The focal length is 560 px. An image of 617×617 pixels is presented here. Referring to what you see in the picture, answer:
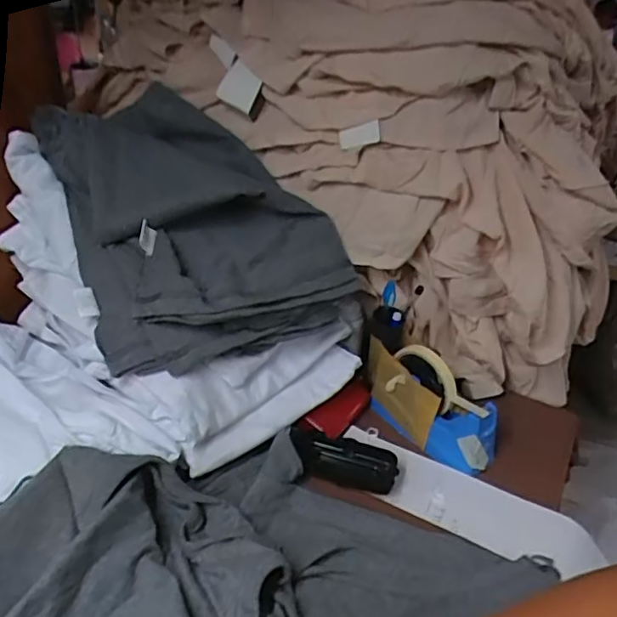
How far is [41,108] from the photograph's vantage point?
2.215 feet

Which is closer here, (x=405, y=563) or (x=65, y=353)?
(x=405, y=563)

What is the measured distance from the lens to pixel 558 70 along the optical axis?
65.2 cm

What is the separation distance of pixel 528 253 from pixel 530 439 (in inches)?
8.83

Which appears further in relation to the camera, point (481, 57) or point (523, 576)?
point (481, 57)

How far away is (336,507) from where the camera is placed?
1.899 ft

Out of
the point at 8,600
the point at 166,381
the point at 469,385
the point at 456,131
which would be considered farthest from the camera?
the point at 469,385

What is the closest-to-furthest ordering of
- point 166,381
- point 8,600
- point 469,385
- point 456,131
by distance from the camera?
point 8,600 → point 166,381 → point 456,131 → point 469,385

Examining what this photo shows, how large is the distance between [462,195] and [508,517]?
1.153ft

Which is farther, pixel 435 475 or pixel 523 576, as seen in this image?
pixel 435 475

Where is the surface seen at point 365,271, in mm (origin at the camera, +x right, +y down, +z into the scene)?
(71, -46, 696)

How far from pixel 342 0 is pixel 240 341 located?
401mm

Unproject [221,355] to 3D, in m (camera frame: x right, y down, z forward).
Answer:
(-0.093, 0.051, 0.605)

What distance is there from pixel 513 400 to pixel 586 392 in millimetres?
1167

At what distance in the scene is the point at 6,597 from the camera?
45.3 centimetres

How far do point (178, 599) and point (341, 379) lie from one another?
0.294 meters

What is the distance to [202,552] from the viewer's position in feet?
1.663

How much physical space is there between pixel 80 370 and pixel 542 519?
1.717 ft

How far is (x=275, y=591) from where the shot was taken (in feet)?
1.566

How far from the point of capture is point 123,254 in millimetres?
643

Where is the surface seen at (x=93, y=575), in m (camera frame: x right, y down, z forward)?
(-0.178, 0.221, 0.468)

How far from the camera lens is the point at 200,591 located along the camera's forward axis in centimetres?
47.8

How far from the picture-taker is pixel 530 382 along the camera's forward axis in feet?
2.504
